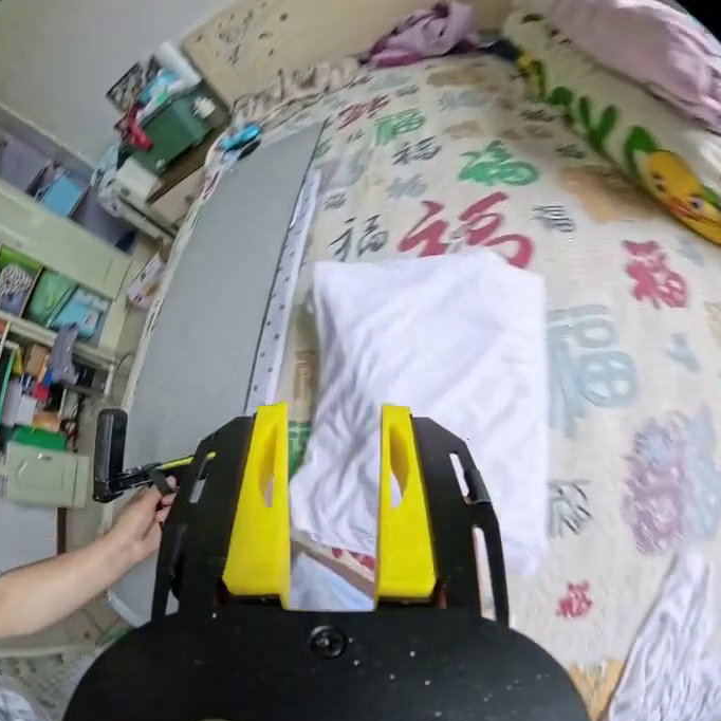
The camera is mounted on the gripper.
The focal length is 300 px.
How far does the spot at column 164, row 336 lie from the point of view of this shot (cm)? Leave out the unit.
63.8
Determine whether the spot at column 412, row 236 is located at a distance greater than 20 centimeters from the camera.
Yes
I need to know: is the spot at column 113, row 292 nearer the camera than the spot at column 535, row 590 is?
No
What's the additional depth of the spot at column 70, row 418 compared with the spot at column 326, row 467 (cm)? Leave out the unit.
122.9
Depth of the spot at column 540, row 541 from the viewer (cm)? Leave out the unit.
23.5
